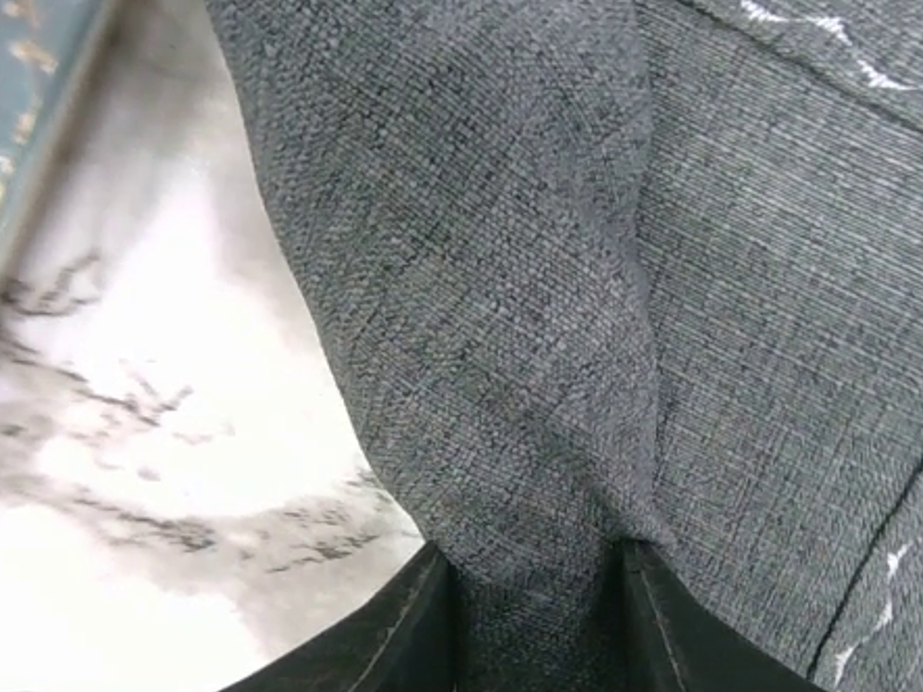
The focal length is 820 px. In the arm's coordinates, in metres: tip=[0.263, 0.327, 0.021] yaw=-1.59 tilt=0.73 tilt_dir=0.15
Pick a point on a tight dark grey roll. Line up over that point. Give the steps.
Tight dark grey roll: at (784, 265)
Going straight down, the gripper lands at: (541, 560)
Offset right in the image: about 0.043 m
Offset up in the image: about 0.052 m
Image right, in the arm's axes = (cos(yaw), sin(yaw)) = (cos(-1.59), sin(-1.59)) = (-0.019, -1.000)
Image up, in the arm's axes = (-sin(yaw), cos(yaw)) = (1.000, -0.019)
Move = offset right * image right + offset up * image up = 0.043 * (-0.019, -1.000) + 0.052 * (1.000, -0.019) = (0.051, -0.044) m
Goal = tip + move = (0.263, 0.327) + (0.051, -0.044) = (0.314, 0.283) m
Distance to move = sqrt(0.051^2 + (-0.044)^2) = 0.067 m
Already lined up (within 0.02 m)? 0.067 >= 0.02, so no
